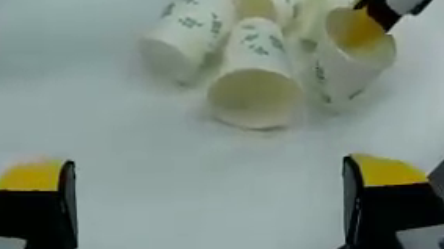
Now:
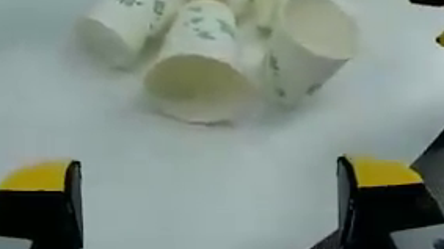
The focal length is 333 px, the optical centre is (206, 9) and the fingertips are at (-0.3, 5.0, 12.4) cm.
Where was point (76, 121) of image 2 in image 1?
[143, 134]
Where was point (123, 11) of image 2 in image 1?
[184, 32]
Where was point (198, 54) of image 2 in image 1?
[256, 68]
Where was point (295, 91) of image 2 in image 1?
[340, 97]
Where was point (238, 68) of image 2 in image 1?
[291, 79]
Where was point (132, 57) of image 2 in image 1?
[193, 72]
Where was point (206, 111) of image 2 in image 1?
[261, 119]
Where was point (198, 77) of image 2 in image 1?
[255, 88]
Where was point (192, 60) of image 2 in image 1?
[250, 74]
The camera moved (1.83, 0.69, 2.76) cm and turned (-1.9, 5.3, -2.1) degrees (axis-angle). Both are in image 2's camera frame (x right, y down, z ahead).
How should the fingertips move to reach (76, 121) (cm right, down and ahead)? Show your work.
In image 1: (143, 134)
Lens distortion: too large to triangulate
Depth ≈ 22.5 cm
Right of the camera ≈ -9.8 cm
Down from the camera ≈ 8.3 cm
Offset = (right, down, depth) - fingertips = (-9.8, 8.3, 22.5) - (-0.3, 5.0, 12.4) = (-9.5, 3.3, 10.1) cm
Between the fingers? no
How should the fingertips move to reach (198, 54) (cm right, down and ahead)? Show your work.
In image 1: (256, 68)
Lens distortion: small
Without the rotation = (256, 68) rotated by (1.9, -5.3, 2.1) degrees = (223, 57)
Parallax in x = 223 - 198 = 25 px
Pixels from centre = 223 - 206 = 17 px
Depth = (focal length * move right - pixels from centre * move ahead) / parallax = (333 * 1.83 - 17 * 2.76) / 25 = (609.39 - 46.92) / 25 = 562.47 / 25 = 22.5 cm
Right of the camera = (x - centre x) * depth / focal length = (198 - 206) * 22.5 / 333 = -0.5 cm
Down from the camera = (y - centre y) * depth / focal length = (54 - 9) * 22.5 / 333 = 3.0 cm
Offset = (right, down, depth) - fingertips = (-0.5, 3.0, 22.5) - (-0.3, 5.0, 12.4) = (-0.2, -2.0, 10.1) cm
Between the fingers? no
